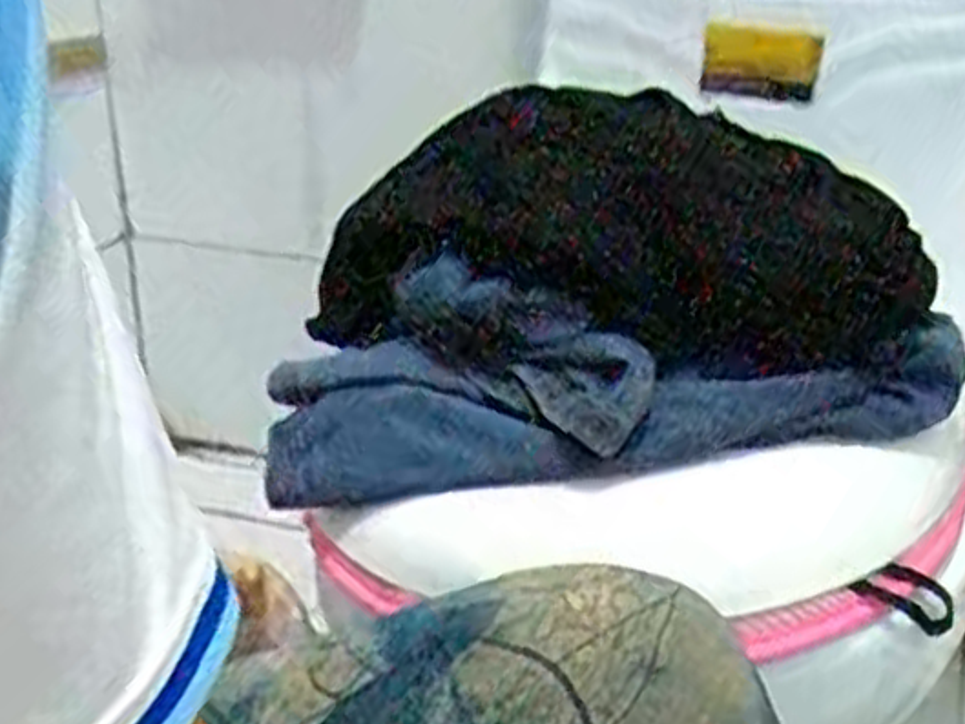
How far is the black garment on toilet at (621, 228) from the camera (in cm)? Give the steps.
Opposite edges: (335, 228), (938, 276)
True size ~ 28.6 cm
Size in pixels = sqrt((938 - 335)**2 + (276 - 228)**2) = 605 px
Focal length ~ 1230 px
Depth = focal length * true size / size in pixels = 1230 * 28.6 / 605 = 58.1 cm
